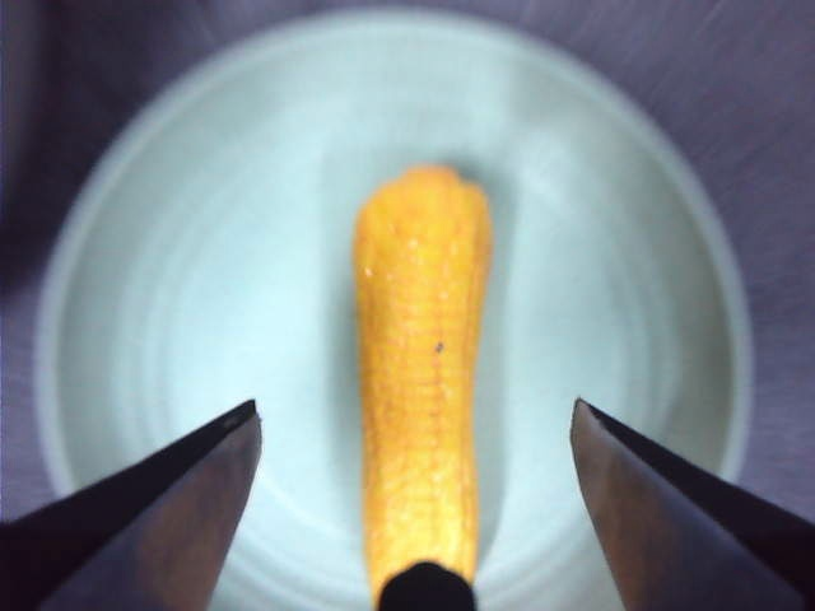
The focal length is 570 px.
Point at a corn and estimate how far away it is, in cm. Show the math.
Location: (415, 428)
Opposite edges: (422, 166), (422, 560)
Apparent size = 560 - 166 = 394 px
Real size ~ 10.8 cm
Distance = focal length * real size / apparent size = 570 * 10.8 / 394 = 15.6 cm
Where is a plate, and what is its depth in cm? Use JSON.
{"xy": [167, 292], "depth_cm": 18.8}
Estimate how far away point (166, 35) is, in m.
0.20
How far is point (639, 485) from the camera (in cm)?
10.1
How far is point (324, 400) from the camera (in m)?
0.19
